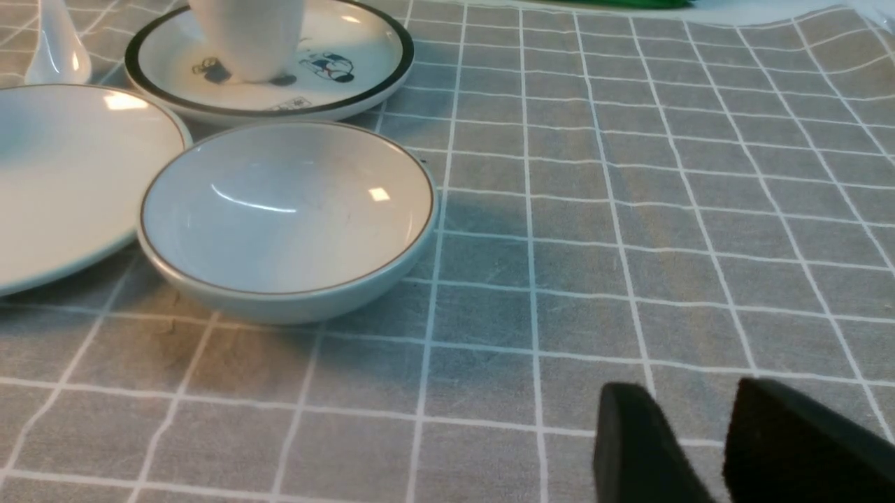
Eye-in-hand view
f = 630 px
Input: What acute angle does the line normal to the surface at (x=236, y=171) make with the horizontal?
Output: Approximately 55°.
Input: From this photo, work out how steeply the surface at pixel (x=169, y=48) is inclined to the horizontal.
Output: Approximately 33°.
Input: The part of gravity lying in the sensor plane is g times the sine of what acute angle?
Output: Approximately 47°.
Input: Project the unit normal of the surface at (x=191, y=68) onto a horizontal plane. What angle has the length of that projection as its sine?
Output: Approximately 8°.
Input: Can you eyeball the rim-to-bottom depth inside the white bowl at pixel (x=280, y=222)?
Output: Approximately 0.031 meters.
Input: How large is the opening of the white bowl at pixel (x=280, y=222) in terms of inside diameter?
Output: Approximately 0.116 meters.
